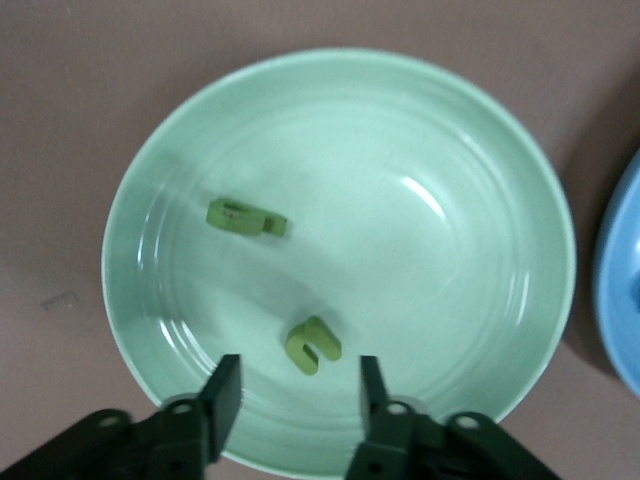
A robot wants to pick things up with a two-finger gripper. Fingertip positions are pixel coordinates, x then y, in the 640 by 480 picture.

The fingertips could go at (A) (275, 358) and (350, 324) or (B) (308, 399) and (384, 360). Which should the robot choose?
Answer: A

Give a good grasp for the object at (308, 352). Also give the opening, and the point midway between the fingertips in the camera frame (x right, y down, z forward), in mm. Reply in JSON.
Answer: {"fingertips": [[276, 366], [349, 318]], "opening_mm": 45, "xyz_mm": [-6, 48, 190]}

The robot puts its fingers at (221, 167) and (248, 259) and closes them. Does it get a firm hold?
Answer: Yes

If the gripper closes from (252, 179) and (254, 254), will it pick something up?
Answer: Yes

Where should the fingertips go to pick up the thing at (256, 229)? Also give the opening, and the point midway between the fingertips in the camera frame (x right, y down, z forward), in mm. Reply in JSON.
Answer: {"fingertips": [[242, 249], [259, 182]], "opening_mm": 31, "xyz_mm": [-31, -12, 167]}

